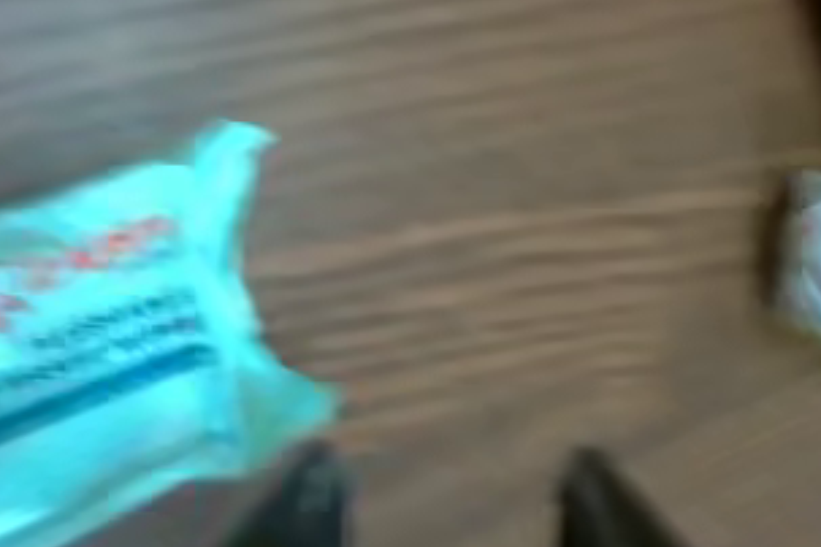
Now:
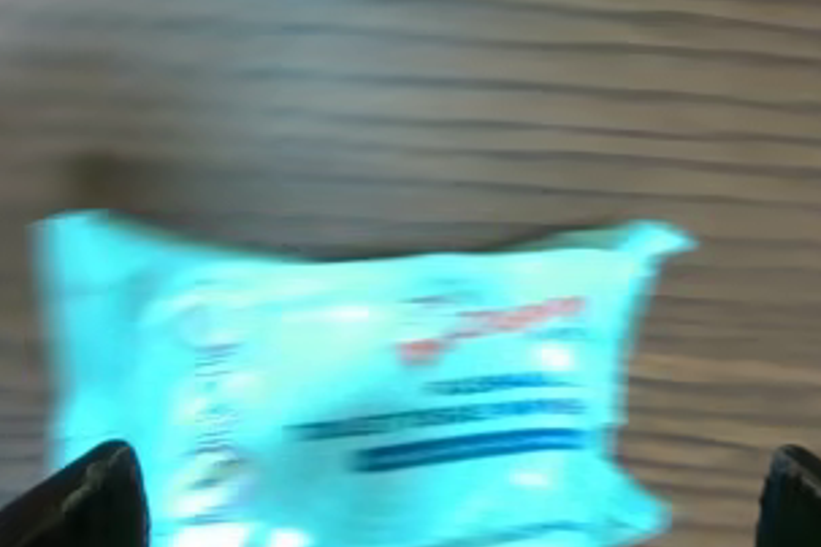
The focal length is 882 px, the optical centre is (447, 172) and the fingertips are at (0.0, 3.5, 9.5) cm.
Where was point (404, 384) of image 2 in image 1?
out of view
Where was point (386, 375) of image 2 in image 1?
out of view
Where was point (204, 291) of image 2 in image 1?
out of view
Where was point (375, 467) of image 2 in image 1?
out of view
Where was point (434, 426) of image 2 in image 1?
[38, 385]
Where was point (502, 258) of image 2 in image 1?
[62, 200]
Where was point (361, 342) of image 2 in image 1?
out of view
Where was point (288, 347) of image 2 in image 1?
out of view
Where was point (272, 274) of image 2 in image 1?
out of view
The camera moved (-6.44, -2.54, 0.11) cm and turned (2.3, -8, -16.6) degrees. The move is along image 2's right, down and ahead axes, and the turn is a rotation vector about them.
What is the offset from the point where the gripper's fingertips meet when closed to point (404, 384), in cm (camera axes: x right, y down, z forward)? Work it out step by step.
Match in image 1: out of view, so can't triangulate
Depth ≈ 18.7 cm
Right of the camera = (x - centre x) × depth / focal length = (404 - 447) × 18.7 / 882 = -0.9 cm
Down from the camera = (y - centre y) × depth / focal length = (384 - 172) × 18.7 / 882 = 4.5 cm
From the fingertips = (right, down, depth) - fingertips = (-0.9, 4.5, 18.7) - (0.0, 3.5, 9.5) = (-0.9, 1.0, 9.2) cm
Between the fingers? no
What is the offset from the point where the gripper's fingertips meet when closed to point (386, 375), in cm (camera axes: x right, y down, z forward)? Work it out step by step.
Match in image 1: out of view, so can't triangulate
Depth ≈ 18.6 cm
Right of the camera = (x - centre x) × depth / focal length = (386 - 447) × 18.6 / 882 = -1.3 cm
Down from the camera = (y - centre y) × depth / focal length = (375 - 172) × 18.6 / 882 = 4.3 cm
From the fingertips = (right, down, depth) - fingertips = (-1.3, 4.3, 18.6) - (0.0, 3.5, 9.5) = (-1.3, 0.8, 9.1) cm
Between the fingers? no
